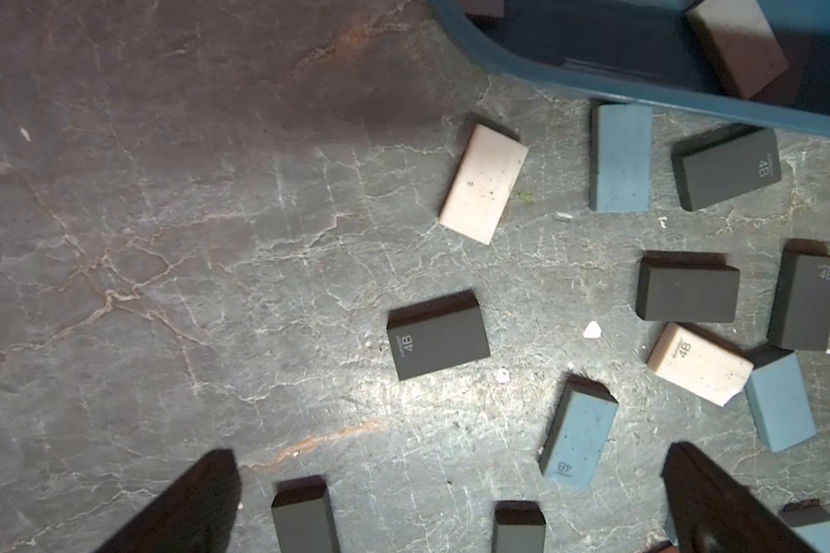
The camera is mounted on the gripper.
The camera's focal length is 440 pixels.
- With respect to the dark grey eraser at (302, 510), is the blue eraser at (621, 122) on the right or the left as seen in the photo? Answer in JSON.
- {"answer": "right"}
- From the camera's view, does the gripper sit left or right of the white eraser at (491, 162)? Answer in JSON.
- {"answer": "left"}
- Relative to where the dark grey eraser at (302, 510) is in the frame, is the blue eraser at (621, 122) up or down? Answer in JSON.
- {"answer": "up"}
